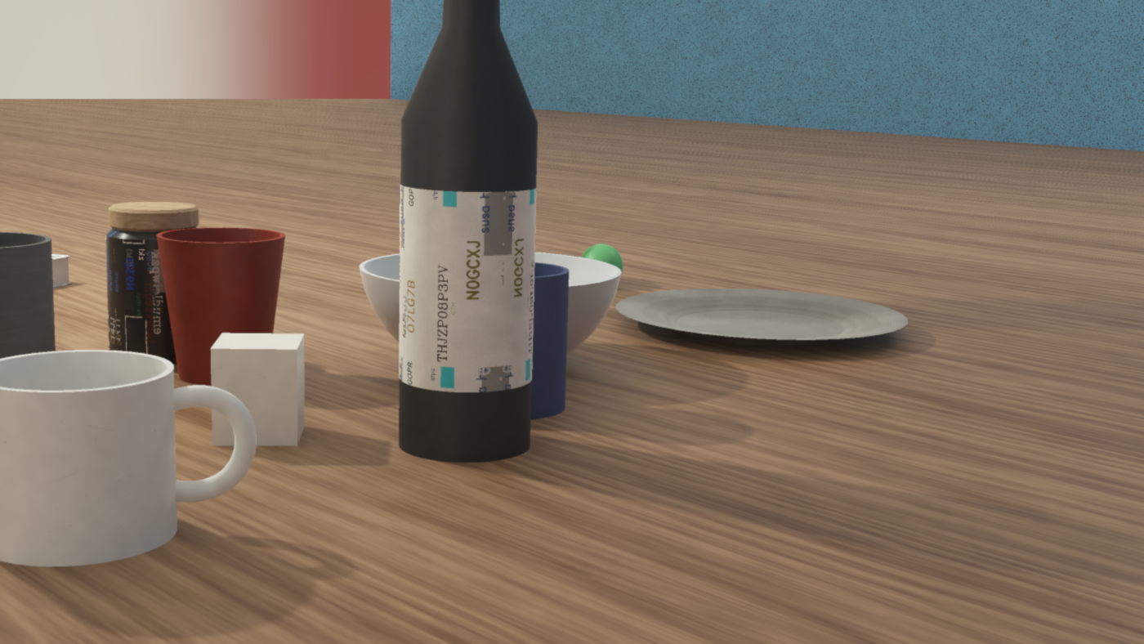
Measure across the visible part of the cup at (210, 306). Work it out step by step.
Physical size: about 7.0 cm
Opposite edges: (167, 306), (275, 306)
Size in pixels = 275 - 167 = 108 px
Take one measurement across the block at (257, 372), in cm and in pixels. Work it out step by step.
Physical size: about 6.5 cm
Opposite edges: (257, 333), (257, 445)
Size in pixels = 445 - 333 = 112 px
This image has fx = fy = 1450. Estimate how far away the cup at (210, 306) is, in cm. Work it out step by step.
Distance from the camera = focal length * physical size / size in pixels = 1450 * 7.0 / 108 = 94.0 cm
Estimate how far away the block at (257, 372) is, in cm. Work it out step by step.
Distance from the camera = focal length * physical size / size in pixels = 1450 * 6.5 / 112 = 84.2 cm
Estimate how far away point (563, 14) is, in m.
5.781
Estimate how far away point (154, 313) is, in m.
1.005
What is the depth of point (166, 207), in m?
1.013
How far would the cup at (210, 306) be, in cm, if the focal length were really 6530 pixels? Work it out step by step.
Distance from the camera = focal length * physical size / size in pixels = 6530 * 7.0 / 108 = 423.2 cm
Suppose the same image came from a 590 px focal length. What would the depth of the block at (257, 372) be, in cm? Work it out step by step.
Distance from the camera = focal length * physical size / size in pixels = 590 * 6.5 / 112 = 34.2 cm
